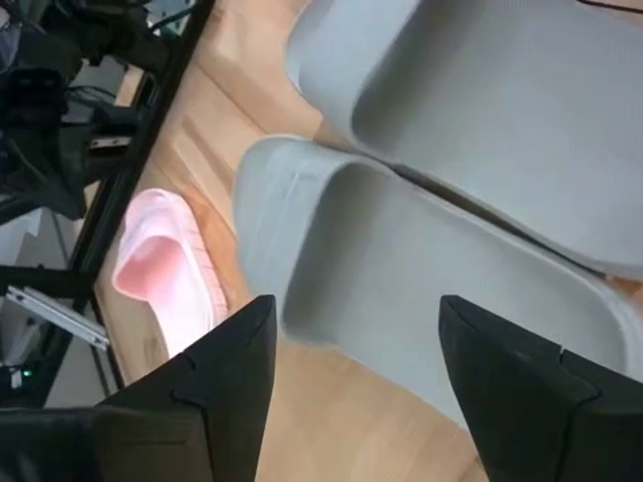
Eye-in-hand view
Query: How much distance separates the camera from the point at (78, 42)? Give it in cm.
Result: The depth is 45.3 centimeters.
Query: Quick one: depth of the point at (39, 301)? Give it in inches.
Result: Somewhere near 23.7 inches.
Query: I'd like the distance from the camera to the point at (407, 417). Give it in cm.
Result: That's 22.8 centimeters.
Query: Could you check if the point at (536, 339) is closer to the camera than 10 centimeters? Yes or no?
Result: yes
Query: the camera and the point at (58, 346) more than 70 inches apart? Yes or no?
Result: no
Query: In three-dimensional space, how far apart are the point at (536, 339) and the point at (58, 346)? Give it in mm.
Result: Close to 804 millimeters.
